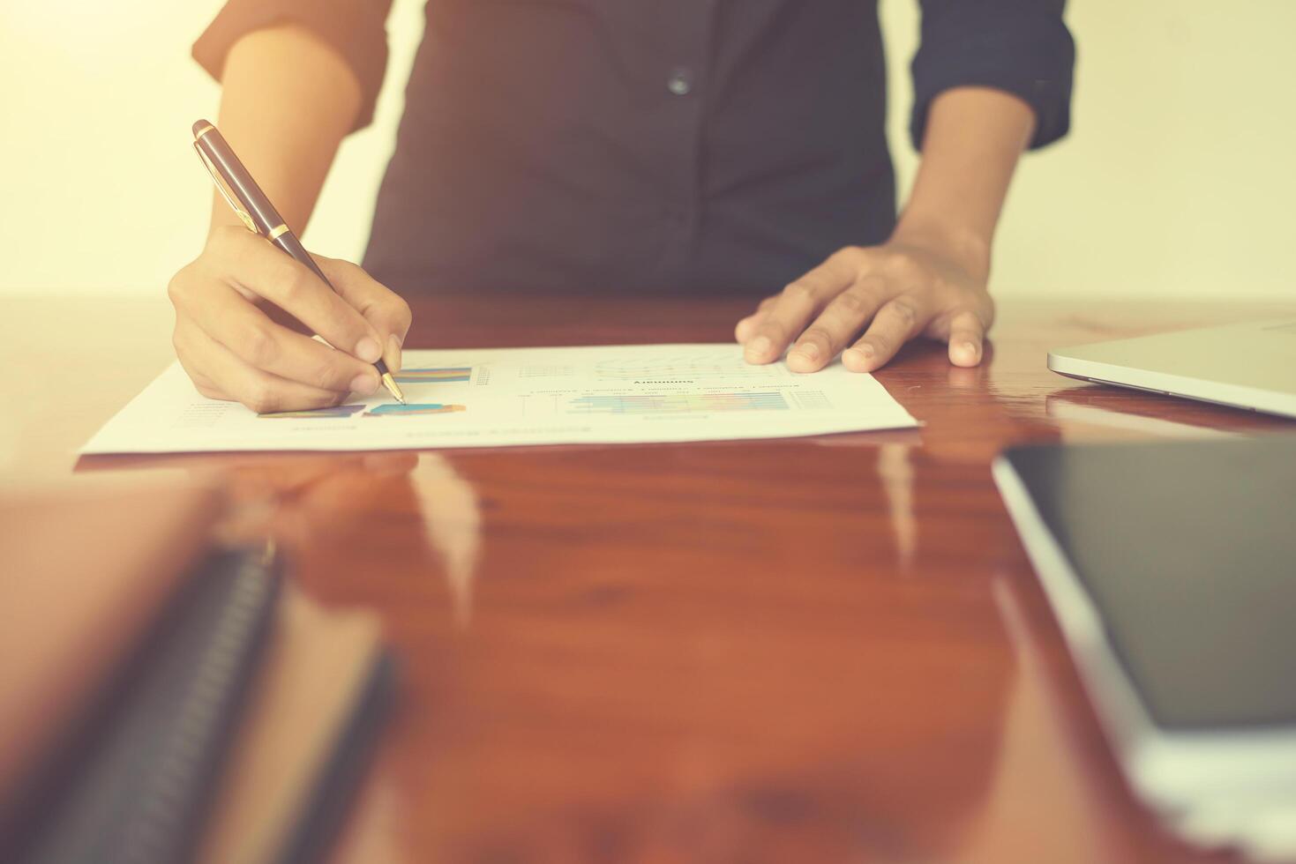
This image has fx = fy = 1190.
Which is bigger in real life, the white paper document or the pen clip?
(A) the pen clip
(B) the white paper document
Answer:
(B) the white paper document
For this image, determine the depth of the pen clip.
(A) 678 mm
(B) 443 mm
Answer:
(B) 443 mm
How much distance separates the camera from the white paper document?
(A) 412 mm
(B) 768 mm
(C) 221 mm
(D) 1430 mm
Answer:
(A) 412 mm
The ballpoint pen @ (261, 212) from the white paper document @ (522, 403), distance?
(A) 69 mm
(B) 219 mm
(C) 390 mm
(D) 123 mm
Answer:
(D) 123 mm
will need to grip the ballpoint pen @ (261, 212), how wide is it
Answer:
12 mm
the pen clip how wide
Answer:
3 mm
